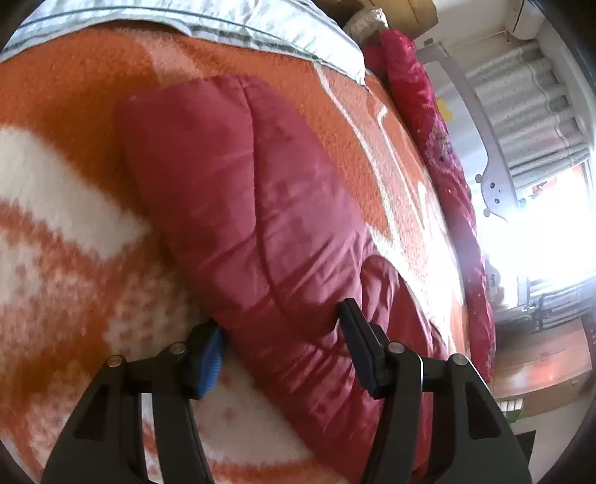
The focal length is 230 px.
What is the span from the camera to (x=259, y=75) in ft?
0.405

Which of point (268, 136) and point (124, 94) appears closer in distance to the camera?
point (124, 94)

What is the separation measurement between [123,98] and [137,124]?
20 millimetres

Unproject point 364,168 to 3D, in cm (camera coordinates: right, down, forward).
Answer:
(6.6, -6.4, 18.0)

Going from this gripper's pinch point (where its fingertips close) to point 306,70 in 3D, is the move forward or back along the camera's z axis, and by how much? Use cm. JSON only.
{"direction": "forward", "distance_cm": 4.1}

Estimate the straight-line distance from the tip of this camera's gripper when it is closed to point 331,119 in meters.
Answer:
0.147

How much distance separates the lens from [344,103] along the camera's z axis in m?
0.203

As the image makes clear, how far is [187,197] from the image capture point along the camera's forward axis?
0.232ft

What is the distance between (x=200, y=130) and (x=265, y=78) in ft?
0.287

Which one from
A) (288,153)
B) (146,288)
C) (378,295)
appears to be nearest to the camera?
(146,288)

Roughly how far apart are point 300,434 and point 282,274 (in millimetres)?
76

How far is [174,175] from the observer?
2.71 inches

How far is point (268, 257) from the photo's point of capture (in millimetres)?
84

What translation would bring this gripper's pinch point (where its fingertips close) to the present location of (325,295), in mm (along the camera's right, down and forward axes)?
(17, -13, -37)

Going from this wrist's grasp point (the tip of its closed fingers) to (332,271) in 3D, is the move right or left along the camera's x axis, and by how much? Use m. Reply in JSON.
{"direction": "right", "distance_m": 0.020}

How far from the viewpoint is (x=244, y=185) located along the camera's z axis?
8.3 centimetres

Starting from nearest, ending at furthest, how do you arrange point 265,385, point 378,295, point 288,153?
1. point 265,385
2. point 288,153
3. point 378,295

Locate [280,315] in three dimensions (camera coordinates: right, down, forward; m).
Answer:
(-0.002, 0.027, 0.084)

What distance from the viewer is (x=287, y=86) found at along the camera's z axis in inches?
5.49

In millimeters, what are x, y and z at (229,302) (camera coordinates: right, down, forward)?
(-20, 20, 75)

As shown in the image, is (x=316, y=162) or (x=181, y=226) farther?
(x=316, y=162)

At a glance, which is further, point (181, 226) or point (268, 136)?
point (268, 136)

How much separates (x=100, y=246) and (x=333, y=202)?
0.103 m

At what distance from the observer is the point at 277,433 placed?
2.86 inches

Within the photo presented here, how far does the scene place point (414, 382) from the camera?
0.169ft

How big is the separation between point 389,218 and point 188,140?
0.567ft

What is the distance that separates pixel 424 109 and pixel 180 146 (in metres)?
0.777
